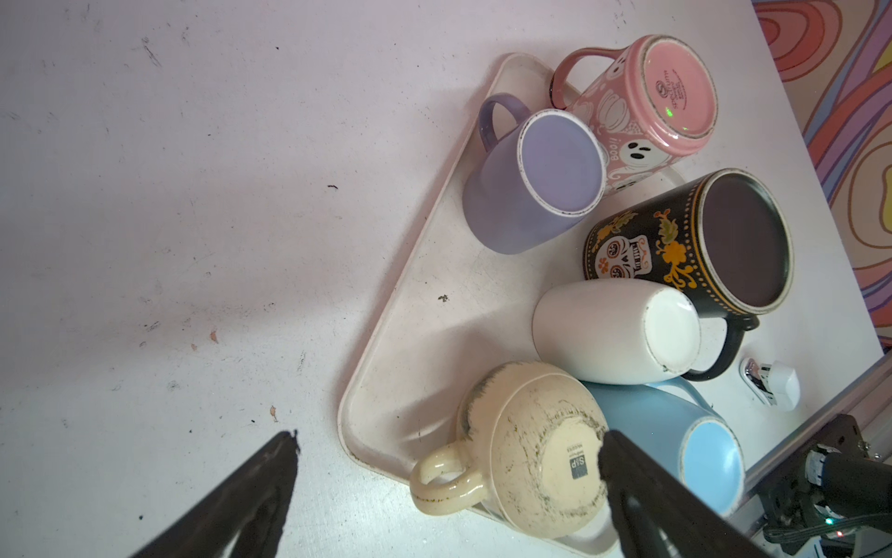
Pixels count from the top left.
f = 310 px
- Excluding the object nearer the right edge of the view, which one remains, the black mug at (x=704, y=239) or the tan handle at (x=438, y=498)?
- the tan handle
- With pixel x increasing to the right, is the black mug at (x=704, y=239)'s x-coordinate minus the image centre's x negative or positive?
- positive
